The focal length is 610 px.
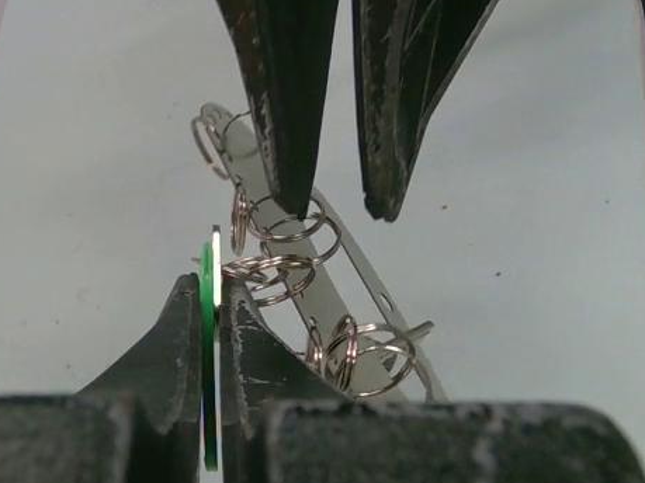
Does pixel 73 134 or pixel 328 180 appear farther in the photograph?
pixel 73 134

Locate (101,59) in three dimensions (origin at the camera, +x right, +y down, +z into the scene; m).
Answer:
(-0.232, -0.192, 0.601)

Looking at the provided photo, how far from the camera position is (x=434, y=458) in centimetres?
3.4

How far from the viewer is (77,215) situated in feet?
1.803

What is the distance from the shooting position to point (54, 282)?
1.771ft

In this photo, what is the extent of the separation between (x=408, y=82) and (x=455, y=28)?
29mm

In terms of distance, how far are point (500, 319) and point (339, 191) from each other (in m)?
0.134

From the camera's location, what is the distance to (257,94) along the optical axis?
5.39 inches

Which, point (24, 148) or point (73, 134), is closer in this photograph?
point (73, 134)

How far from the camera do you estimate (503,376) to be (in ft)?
1.127

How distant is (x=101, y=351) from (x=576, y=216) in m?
0.362

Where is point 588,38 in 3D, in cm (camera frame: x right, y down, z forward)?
(15.1, -11.8, 37.3)

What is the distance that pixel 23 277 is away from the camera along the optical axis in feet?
1.858

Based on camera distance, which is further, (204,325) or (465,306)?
(465,306)

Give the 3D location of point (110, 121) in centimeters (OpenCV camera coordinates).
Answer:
(-20.8, -11.8, 56.5)

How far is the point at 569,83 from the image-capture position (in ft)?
1.214

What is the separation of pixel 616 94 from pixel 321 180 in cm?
18.1

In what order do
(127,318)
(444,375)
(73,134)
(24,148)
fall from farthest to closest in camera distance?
(24,148), (73,134), (127,318), (444,375)

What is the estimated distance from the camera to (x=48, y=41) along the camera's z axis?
66.4cm

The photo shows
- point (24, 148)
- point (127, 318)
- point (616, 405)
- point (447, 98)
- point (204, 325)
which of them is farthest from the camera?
point (24, 148)

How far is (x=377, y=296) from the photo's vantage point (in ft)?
1.247

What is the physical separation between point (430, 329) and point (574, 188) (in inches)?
4.27

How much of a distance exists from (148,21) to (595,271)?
0.461m
